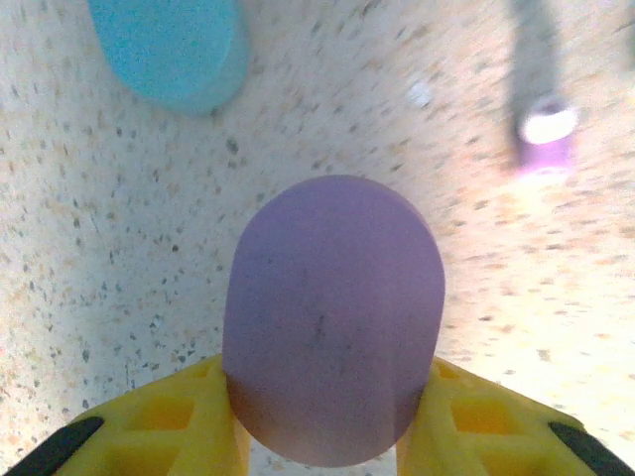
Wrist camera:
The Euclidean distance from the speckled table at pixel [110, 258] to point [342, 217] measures 106 millimeters.
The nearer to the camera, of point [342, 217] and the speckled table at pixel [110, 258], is point [342, 217].
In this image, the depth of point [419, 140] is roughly 125 millimeters.
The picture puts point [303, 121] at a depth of 129 millimeters.
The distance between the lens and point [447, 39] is 122 millimeters.
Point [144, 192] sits 136 millimeters from the camera.
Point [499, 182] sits 124 millimeters from the camera.
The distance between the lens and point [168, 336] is 139 millimeters.
